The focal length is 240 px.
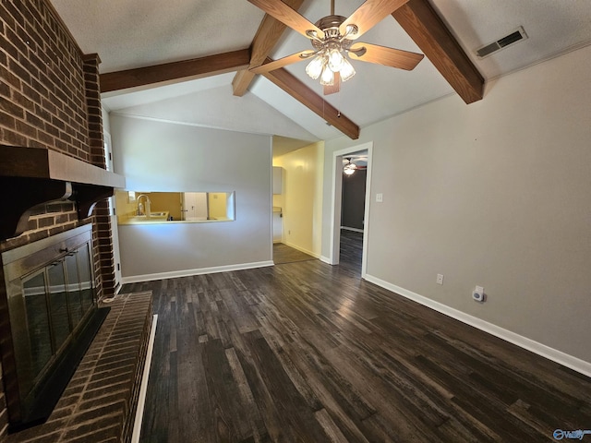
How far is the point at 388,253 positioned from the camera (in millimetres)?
3557

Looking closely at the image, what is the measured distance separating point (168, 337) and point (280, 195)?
4.90 m

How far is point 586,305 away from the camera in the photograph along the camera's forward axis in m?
1.87

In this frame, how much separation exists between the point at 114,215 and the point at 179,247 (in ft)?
3.38

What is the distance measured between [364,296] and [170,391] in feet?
7.89

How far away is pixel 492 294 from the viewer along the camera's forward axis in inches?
94.7

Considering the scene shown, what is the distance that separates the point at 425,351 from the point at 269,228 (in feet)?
10.2

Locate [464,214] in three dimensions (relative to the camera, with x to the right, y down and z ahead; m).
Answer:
(1.82, -0.07, 2.61)

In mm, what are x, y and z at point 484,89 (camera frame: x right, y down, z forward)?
(1855, -1293, 2385)

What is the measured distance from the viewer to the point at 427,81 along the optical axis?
8.59 ft

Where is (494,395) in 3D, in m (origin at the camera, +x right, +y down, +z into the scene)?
(1.36, 1.19, 1.66)

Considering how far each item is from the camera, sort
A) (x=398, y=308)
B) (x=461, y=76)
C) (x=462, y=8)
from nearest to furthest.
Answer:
1. (x=462, y=8)
2. (x=461, y=76)
3. (x=398, y=308)

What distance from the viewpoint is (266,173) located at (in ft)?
14.4

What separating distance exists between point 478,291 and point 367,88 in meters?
2.63

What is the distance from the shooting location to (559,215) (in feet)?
6.49

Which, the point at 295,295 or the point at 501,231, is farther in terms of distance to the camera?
the point at 295,295

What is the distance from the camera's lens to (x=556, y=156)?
197 centimetres

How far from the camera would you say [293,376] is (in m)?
1.81

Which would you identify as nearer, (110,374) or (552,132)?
(110,374)

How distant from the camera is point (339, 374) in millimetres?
1834

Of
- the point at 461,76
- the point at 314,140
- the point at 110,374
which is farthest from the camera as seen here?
the point at 314,140

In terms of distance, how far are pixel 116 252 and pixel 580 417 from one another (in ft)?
15.4

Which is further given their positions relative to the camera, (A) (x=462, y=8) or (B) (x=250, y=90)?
(B) (x=250, y=90)
